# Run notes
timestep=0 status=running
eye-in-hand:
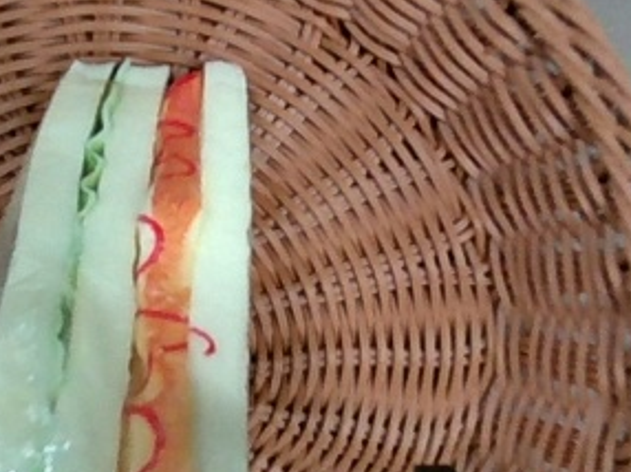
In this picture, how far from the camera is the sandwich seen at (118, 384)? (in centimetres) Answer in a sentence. The sandwich seen at (118, 384) appears at a camera distance of 15.7 cm.
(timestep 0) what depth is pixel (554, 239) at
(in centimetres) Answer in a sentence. Looking through the camera, pixel (554, 239) is about 22.7 cm away.
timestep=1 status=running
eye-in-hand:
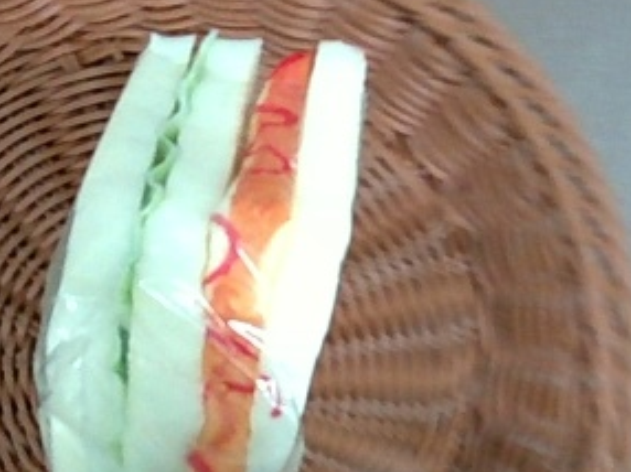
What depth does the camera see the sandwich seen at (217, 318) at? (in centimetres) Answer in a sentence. From the lens, the sandwich seen at (217, 318) is about 11.9 cm away.
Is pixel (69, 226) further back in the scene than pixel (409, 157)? Nope.
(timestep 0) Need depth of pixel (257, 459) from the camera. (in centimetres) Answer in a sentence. Pixel (257, 459) is at a depth of 24.7 cm.
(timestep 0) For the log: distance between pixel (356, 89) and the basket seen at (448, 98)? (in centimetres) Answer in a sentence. The basket seen at (448, 98) lies at a distance from pixel (356, 89) of about 2.5 cm.
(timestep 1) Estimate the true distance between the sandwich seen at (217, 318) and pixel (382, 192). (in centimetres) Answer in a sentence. The distance separating the sandwich seen at (217, 318) and pixel (382, 192) is roughly 16.7 cm.
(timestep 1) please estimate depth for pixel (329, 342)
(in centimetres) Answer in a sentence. The camera sees pixel (329, 342) at a depth of 28.5 cm.
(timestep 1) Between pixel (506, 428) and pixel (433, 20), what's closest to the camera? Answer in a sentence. Comparing pixel (506, 428) and pixel (433, 20), the smaller distance from the camera belongs to pixel (433, 20).
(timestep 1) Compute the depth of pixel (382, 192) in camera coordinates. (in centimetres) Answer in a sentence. Along the camera's viewing axis, pixel (382, 192) is 28.0 cm out.
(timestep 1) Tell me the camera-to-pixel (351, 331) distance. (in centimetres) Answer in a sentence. Looking through the camera, pixel (351, 331) is about 28.3 cm away.
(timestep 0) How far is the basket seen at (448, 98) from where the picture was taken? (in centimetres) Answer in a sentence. The camera is separated from the basket seen at (448, 98) by 23.1 cm.
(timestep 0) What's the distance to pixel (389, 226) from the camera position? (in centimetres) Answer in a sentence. The camera sees pixel (389, 226) at a depth of 24.2 cm.
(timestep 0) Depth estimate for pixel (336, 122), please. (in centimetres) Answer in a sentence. Pixel (336, 122) lies at roughly 23.6 cm from the camera.
